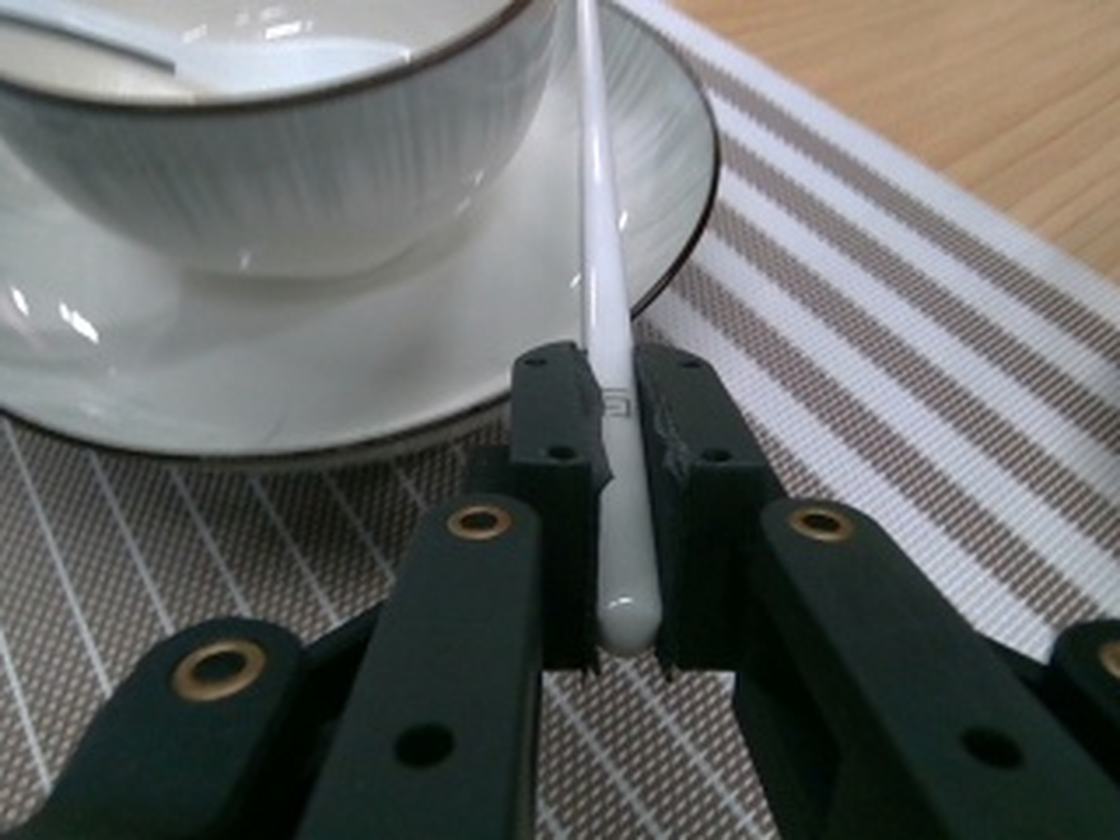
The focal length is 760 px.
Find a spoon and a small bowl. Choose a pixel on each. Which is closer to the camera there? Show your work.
Spoon: pixel (229, 68), depth ≈ 16.1 cm
Small bowl: pixel (285, 183), depth ≈ 12.0 cm
Comparison: 12.0 < 16.1
Closer: small bowl
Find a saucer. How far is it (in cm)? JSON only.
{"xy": [155, 358], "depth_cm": 16.7}
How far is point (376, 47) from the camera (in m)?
0.191
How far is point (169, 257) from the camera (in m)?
0.140
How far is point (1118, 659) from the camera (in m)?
0.060
